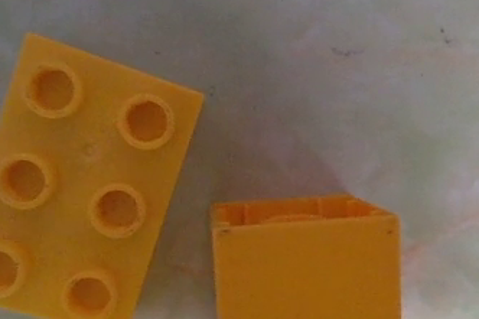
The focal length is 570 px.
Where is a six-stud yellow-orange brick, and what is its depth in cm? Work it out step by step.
Pixel: (77, 205)
Endpoints: (35, 316), (115, 64)
Size in pixels = √((115 - 35)² + (316 - 64)²) = 264 px
Real size ≈ 4.6 cm
Distance = focal length · real size / size in pixels = 570 · 4.6 / 264 = 9.9 cm
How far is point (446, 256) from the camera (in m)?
0.132
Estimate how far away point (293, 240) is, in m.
0.093
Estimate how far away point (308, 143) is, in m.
0.124
